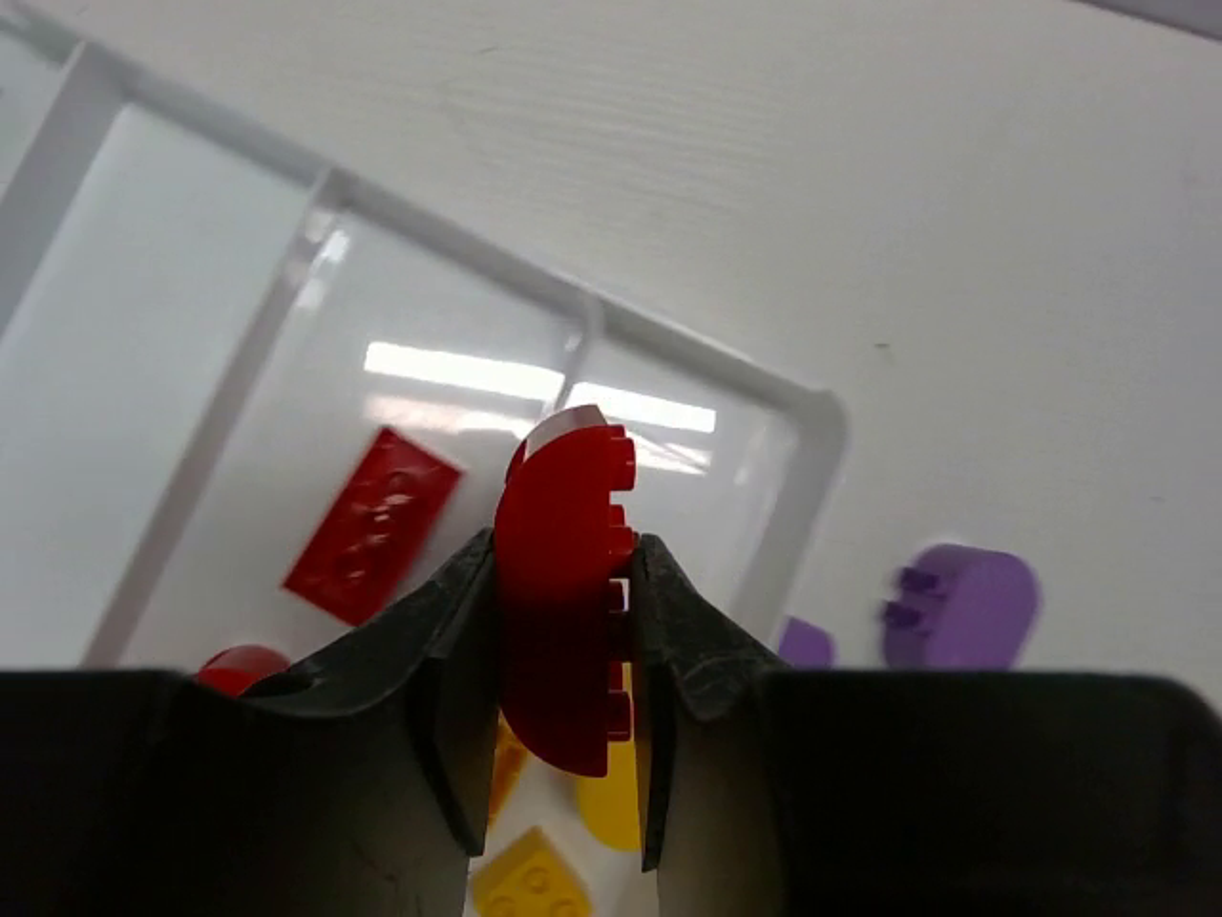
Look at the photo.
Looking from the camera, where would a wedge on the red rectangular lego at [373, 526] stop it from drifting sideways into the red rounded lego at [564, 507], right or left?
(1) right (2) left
1

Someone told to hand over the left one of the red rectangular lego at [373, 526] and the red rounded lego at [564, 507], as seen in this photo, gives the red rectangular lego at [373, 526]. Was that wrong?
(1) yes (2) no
2

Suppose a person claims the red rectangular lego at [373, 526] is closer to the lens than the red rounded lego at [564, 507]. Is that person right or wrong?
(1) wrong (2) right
1

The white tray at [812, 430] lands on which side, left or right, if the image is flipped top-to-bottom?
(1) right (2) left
1

